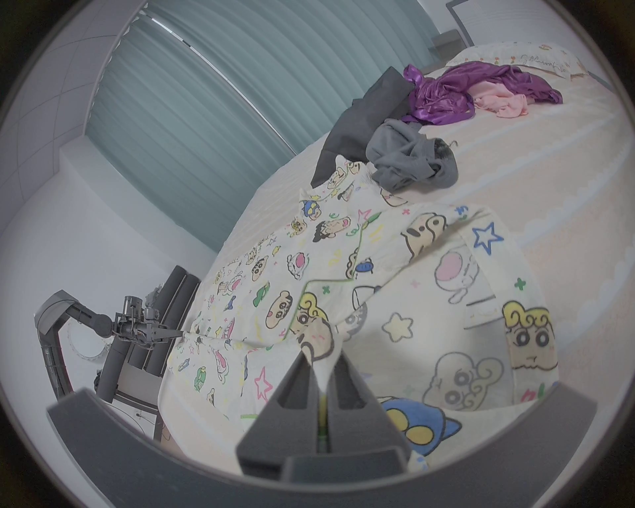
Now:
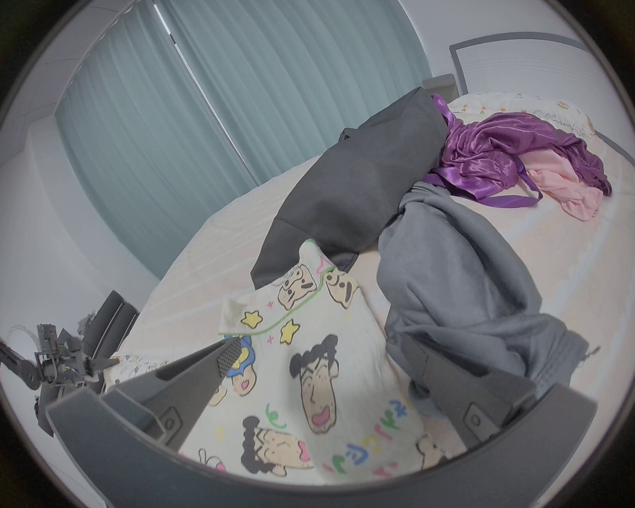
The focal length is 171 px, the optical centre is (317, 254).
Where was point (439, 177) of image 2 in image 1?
[411, 116]
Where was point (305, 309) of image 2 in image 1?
[341, 184]
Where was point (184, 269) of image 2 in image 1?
[252, 216]
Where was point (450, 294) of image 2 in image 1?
[387, 147]
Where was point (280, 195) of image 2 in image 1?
[318, 153]
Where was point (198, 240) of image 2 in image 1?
[256, 201]
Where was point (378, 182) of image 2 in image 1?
[366, 122]
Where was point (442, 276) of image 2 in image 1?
[384, 143]
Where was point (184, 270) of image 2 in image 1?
[252, 217]
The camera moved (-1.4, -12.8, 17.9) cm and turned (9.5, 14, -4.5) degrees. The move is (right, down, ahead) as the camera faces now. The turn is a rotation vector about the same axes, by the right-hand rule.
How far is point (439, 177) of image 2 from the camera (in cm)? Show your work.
Same point in image 1: (411, 116)
Lens distortion: too large to triangulate
Depth ≈ 18.7 cm
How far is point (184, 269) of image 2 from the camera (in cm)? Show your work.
Same point in image 1: (252, 216)
Lens distortion: too large to triangulate
Depth ≈ 46.9 cm
